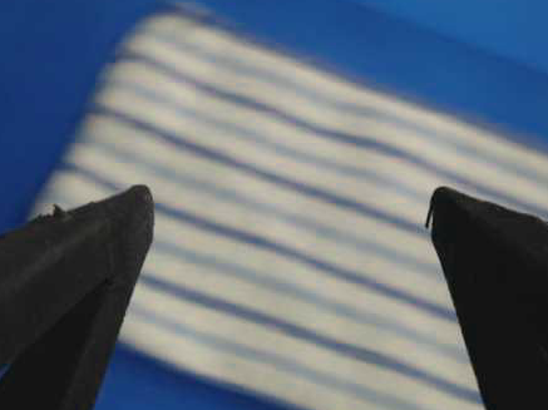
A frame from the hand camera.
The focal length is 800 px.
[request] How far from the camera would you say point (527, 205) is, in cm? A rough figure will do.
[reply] roughly 30 cm
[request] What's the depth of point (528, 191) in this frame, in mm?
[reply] roughly 302 mm
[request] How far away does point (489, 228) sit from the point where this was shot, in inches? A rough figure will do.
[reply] roughly 5 in
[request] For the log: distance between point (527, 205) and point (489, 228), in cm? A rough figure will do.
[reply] roughly 18 cm
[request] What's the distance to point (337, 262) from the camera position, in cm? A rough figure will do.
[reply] roughly 28 cm
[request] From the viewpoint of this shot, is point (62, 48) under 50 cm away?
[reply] yes
